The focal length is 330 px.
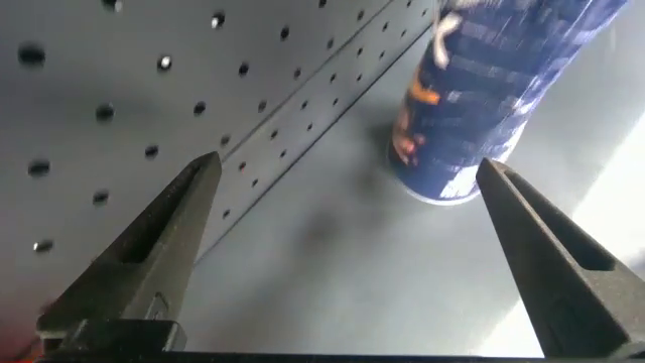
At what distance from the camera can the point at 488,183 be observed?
0.383ft

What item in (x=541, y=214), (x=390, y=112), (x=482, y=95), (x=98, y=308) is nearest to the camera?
(x=98, y=308)

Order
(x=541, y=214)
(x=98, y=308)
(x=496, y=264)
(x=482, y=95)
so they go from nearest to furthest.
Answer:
1. (x=98, y=308)
2. (x=541, y=214)
3. (x=482, y=95)
4. (x=496, y=264)

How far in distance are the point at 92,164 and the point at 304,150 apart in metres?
0.129

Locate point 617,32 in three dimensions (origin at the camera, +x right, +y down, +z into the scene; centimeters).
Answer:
(22.2, -11.4, 24.8)

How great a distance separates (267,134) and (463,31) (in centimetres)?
10.2

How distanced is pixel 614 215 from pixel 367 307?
0.154m

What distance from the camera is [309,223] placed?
0.207m

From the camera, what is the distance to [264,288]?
0.635ft

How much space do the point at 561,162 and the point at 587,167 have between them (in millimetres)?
15

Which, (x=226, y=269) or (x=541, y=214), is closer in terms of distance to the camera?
(x=541, y=214)

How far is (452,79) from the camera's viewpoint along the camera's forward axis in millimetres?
143

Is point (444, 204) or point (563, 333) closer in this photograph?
point (563, 333)

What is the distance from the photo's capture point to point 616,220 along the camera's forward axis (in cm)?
19.1

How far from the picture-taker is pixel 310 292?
0.624 feet

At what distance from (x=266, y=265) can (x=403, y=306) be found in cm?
8.2

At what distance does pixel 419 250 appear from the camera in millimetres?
194

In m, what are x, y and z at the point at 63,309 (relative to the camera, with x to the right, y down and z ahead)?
(-0.052, 0.025, 0.067)

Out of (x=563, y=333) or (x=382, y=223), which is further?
(x=382, y=223)

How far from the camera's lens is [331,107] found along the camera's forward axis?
8.37 inches

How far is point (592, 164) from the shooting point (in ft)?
0.676

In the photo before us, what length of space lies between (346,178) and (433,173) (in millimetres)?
55

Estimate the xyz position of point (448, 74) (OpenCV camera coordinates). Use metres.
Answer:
(0.055, -0.048, 0.143)
